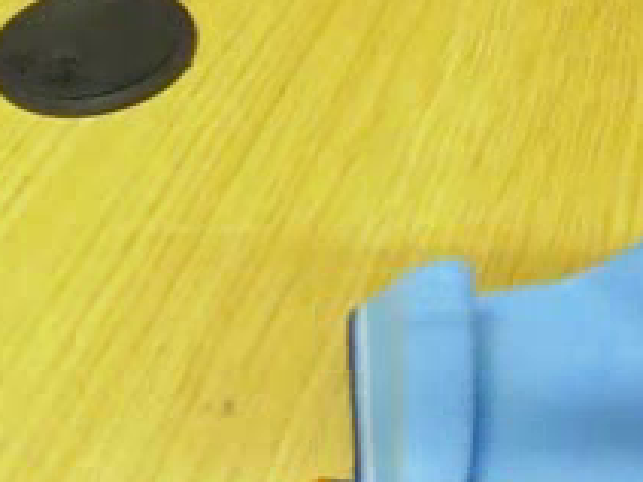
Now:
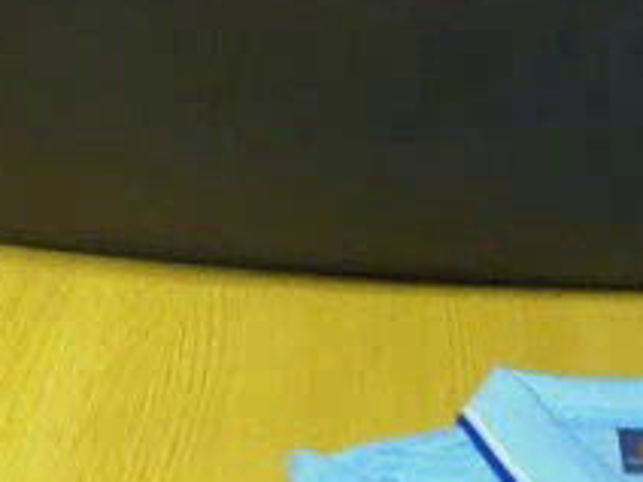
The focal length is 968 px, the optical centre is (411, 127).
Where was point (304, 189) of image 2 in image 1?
out of view
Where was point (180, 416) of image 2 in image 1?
out of view
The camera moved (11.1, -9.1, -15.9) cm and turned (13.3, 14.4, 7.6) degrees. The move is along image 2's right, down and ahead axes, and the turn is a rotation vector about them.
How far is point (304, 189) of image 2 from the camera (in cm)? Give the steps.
Match in image 1: out of view, so can't triangulate
Depth by eye ≈ 44.3 cm
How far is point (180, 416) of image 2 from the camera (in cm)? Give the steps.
Match in image 1: out of view, so can't triangulate
Depth by eye ≈ 38.2 cm
